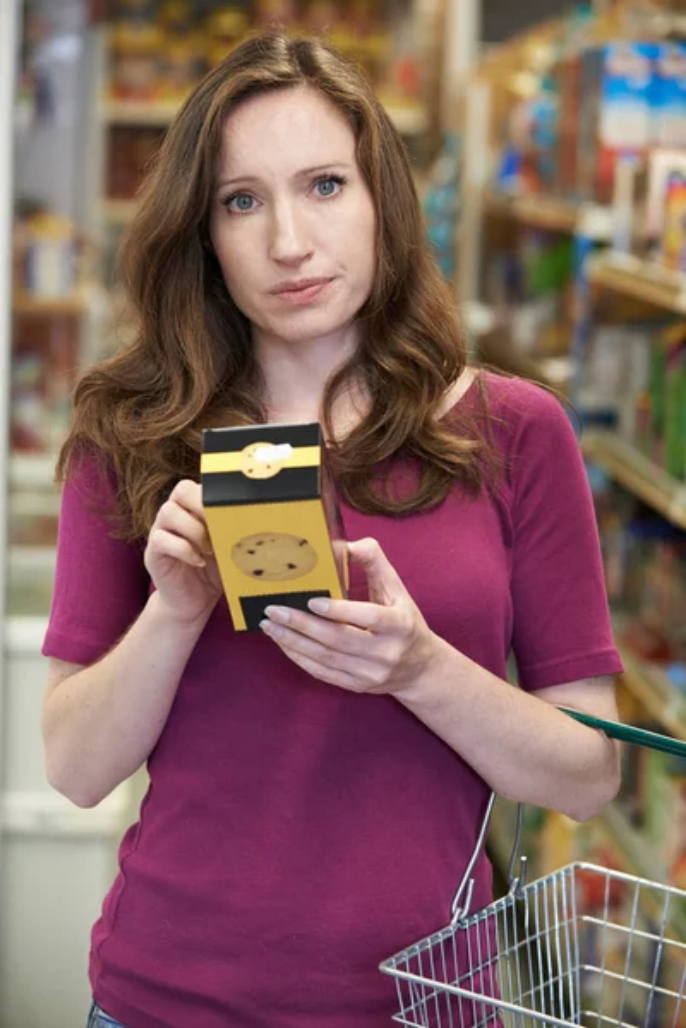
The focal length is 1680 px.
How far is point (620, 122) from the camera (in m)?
3.95
